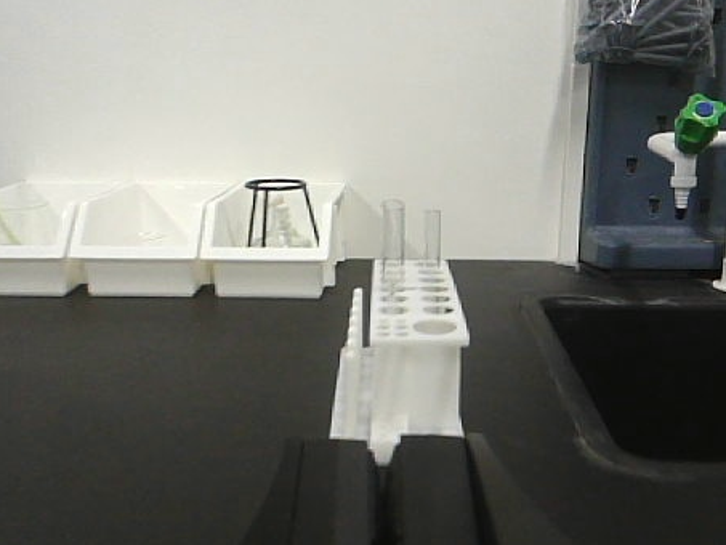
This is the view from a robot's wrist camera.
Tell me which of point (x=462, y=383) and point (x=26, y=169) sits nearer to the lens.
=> point (x=462, y=383)
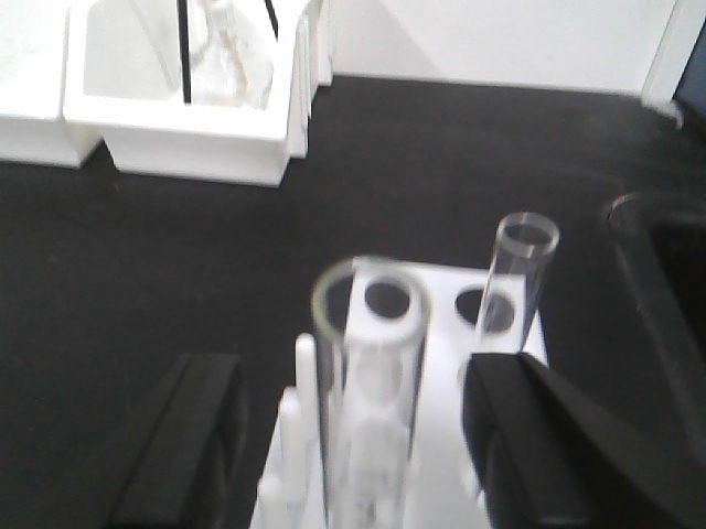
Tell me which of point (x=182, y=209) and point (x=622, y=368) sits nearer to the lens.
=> point (x=622, y=368)
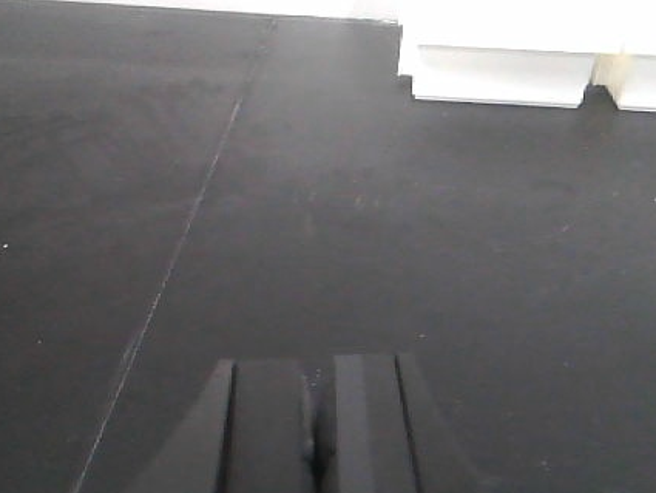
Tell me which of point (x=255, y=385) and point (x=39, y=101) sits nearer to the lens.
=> point (x=255, y=385)
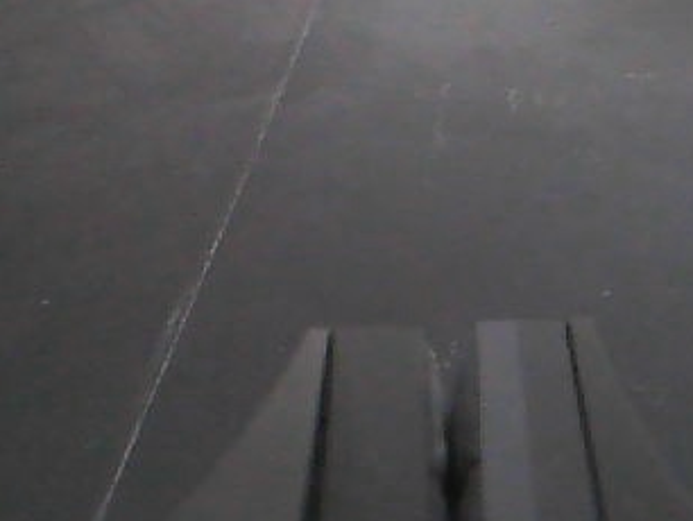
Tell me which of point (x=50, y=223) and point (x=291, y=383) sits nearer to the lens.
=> point (x=291, y=383)
